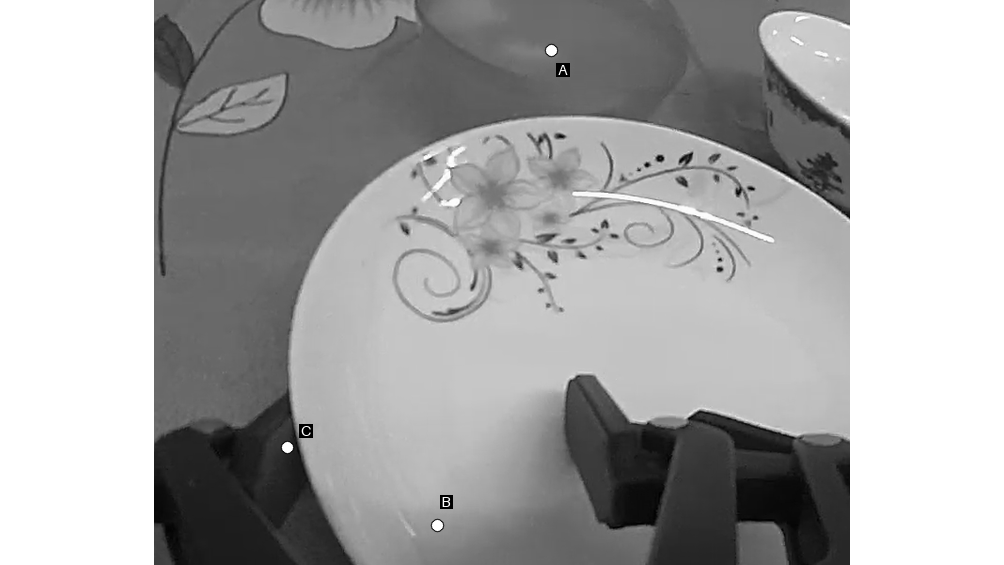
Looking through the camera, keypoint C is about 0.123 meters away.
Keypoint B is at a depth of 0.141 meters.
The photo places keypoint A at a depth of 0.282 meters.
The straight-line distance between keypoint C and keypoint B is 0.037 meters.
